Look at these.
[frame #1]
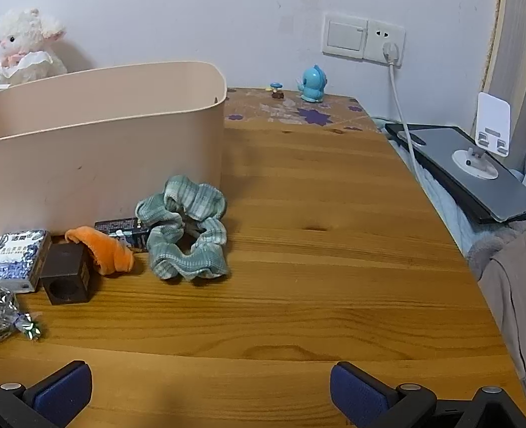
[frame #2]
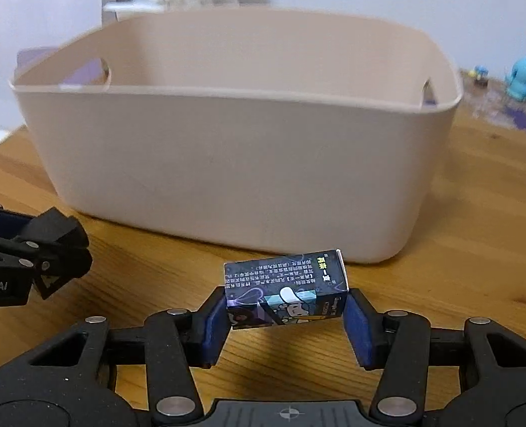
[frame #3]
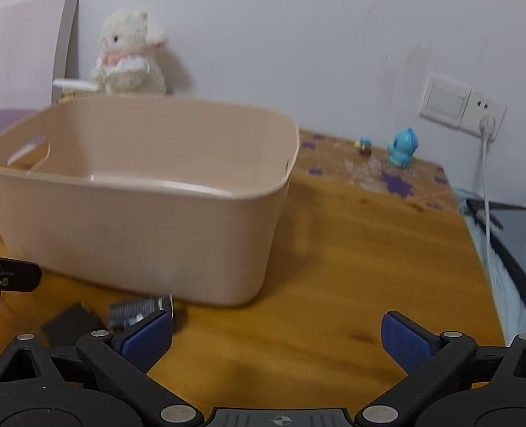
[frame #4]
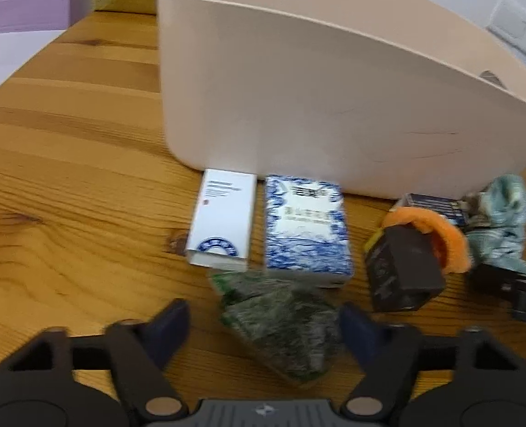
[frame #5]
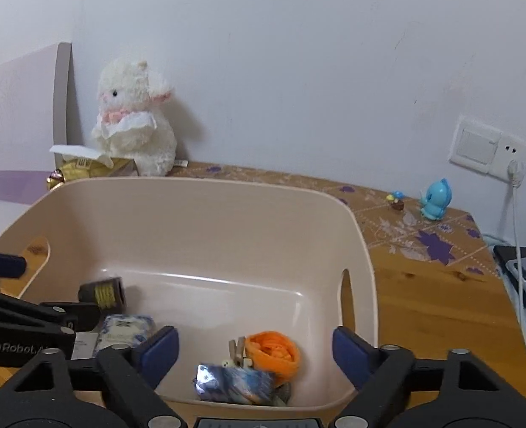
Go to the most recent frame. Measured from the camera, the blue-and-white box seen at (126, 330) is 25.0 cm away.
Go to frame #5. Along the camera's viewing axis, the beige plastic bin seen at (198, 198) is 29.9 cm out.
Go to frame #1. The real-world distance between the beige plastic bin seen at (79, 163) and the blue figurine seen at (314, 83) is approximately 51.4 cm.
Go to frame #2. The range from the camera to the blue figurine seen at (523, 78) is 43.6 cm.
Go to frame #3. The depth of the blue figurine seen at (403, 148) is 56.8 cm.
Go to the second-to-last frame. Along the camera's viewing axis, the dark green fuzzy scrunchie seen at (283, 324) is 14.1 cm out.
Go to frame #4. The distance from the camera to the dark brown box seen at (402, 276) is 16.5 cm.
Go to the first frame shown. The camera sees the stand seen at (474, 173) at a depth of 61.7 cm.
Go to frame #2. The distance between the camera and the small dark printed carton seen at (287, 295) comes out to 13.0 cm.
